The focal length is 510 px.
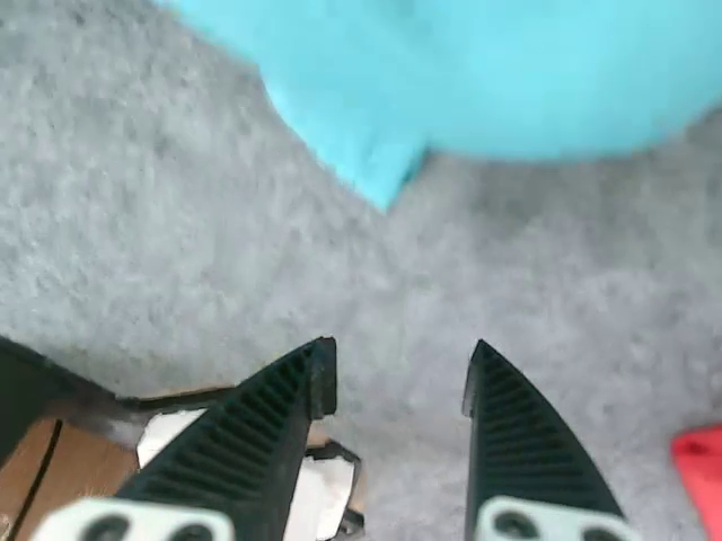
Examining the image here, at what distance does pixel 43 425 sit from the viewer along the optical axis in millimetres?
257

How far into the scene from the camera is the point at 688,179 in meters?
0.145

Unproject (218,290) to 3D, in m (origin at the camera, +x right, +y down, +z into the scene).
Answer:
(-0.057, 0.007, 0.189)

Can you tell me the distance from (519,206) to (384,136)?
46 millimetres

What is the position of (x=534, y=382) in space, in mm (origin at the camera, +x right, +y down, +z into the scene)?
(64, 44, 201)

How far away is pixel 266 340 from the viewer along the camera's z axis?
0.203 meters

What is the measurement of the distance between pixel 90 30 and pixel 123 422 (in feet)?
0.591

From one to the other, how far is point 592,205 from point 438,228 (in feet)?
0.152

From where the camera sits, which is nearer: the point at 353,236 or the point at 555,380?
the point at 353,236

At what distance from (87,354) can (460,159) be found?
7.01 inches

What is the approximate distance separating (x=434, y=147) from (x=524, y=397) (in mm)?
75

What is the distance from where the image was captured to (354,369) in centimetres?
20.7

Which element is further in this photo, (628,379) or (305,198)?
(628,379)

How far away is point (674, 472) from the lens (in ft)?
0.748

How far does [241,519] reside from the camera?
0.078 meters

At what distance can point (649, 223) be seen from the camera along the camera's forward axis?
0.506ft

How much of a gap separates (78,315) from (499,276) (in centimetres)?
16.4

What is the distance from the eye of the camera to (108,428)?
0.821 feet

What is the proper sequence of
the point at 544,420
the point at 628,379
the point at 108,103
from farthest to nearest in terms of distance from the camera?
1. the point at 628,379
2. the point at 108,103
3. the point at 544,420

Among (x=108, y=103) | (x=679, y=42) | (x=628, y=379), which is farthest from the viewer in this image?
(x=628, y=379)

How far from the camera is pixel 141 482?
8.1cm

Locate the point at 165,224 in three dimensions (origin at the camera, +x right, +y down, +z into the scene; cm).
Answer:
(-7.0, -1.6, 17.3)

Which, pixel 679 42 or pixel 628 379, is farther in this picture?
pixel 628 379
